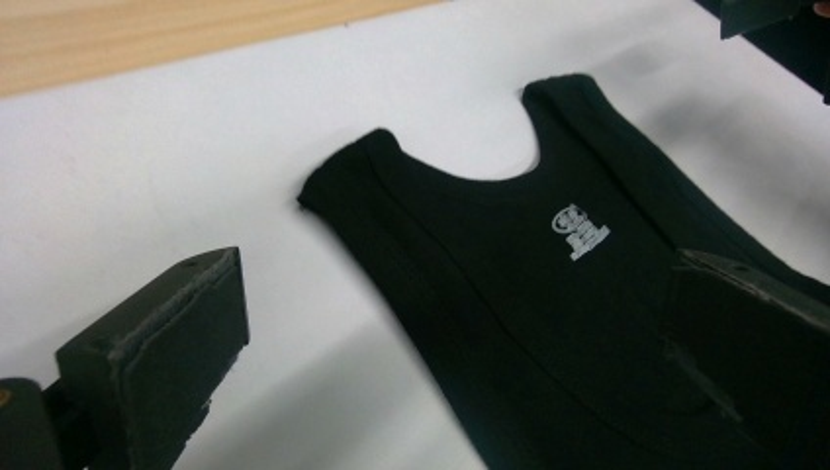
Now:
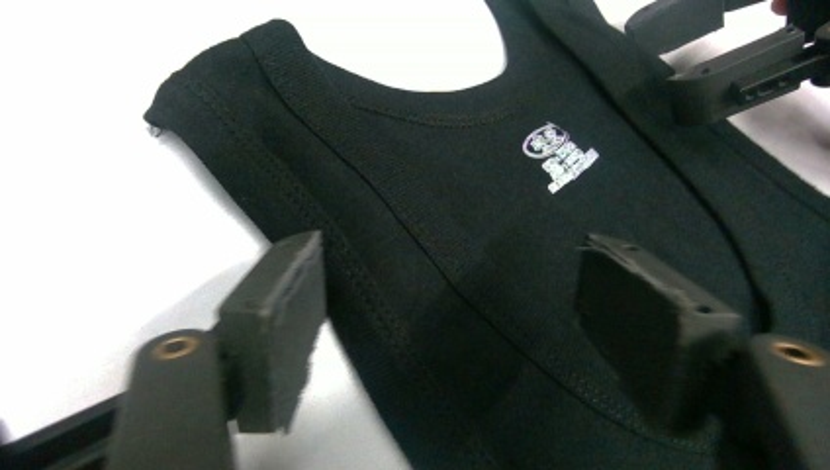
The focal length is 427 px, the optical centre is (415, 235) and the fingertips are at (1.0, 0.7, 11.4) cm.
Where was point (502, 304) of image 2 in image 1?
[538, 342]
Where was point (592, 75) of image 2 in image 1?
[606, 166]
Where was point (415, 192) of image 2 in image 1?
[478, 258]
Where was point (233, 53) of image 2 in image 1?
[354, 155]
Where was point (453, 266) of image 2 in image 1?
[504, 312]
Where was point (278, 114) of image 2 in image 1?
[383, 198]
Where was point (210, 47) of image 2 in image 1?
[339, 151]
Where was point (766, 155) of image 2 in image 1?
[744, 234]
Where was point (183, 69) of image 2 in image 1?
[322, 166]
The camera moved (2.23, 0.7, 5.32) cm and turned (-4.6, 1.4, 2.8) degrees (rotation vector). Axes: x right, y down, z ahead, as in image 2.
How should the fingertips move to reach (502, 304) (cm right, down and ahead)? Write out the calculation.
Same point in image 1: (538, 342)
Lens distortion: small
Without the rotation = (538, 342) rotated by (4.6, -1.4, -2.8) degrees = (529, 300)
Disparity in x = 529 − 502 = 27 px
Pixels from centre = 529 − 415 = 114 px
Depth = (focal length × move right − pixels from centre × move ahead) / disparity = (427 × 2.23 − 114 × 5.32) / 27 = (952.21 − 606.48) / 27 = 345.73 / 27 = 12.8 cm
Right of the camera = (x − centre x) × depth / focal length = (502 − 415) × 12.8 / 427 = 2.6 cm
Down from the camera = (y − centre y) × depth / focal length = (304 − 235) × 12.8 / 427 = 2.1 cm
Offset = (right, down, depth) − fingertips = (2.6, 2.1, 12.8) − (1.0, 0.7, 11.4) = (1.6, 1.4, 1.4) cm
Would the fingertips close on that exact spot? maybe
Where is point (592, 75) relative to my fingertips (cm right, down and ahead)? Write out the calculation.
Same point in image 1: (606, 166)
Lens distortion: small
Without the rotation = (606, 166) rotated by (4.6, -1.4, -2.8) degrees = (592, 122)
Disparity in y = 122 − 75 = 47 px
Pixels from centre = 122 − 235 = -113 px
Depth = (focal length × move down − pixels from centre × move ahead) / disparity = (427 × 0.7 − (-113) × 5.32) / 47 = (298.9 − (-601.16)) / 47 = 900.06 / 47 = 19.2 cm
Right of the camera = (x − centre x) × depth / focal length = (592 − 415) × 19.2 / 427 = 8.0 cm
Down from the camera = (y − centre y) × depth / focal length = (75 − 235) × 19.2 / 427 = -7.2 cm
Offset = (right, down, depth) − fingertips = (8.0, -7.2, 19.2) − (1.0, 0.7, 11.4) = (7.0, -7.9, 7.8) cm
Would the fingertips close on that exact spot? no
